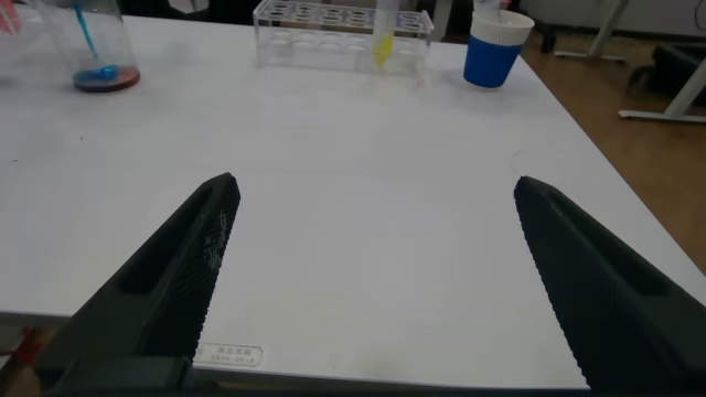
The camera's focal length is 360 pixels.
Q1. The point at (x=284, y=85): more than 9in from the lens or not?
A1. Yes.

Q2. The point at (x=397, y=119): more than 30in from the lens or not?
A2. No.

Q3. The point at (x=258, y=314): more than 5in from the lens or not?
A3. Yes.

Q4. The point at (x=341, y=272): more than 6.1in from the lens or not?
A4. Yes.

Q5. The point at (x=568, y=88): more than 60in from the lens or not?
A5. Yes.

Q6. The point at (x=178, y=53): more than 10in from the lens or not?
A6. Yes.

